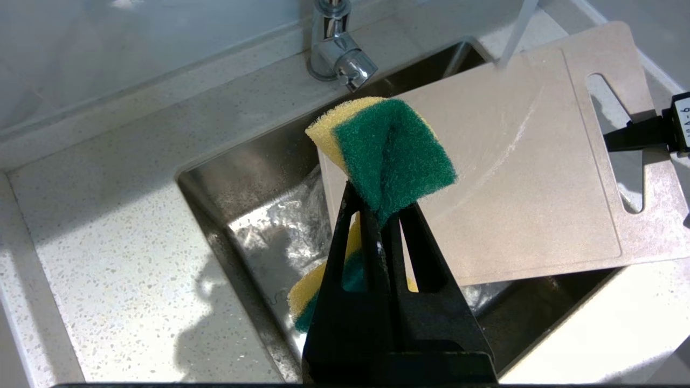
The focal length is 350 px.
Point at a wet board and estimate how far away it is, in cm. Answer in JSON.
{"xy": [529, 172], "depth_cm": 37.5}
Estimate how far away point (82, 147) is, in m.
0.432
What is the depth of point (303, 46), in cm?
51.2
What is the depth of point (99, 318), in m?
0.334
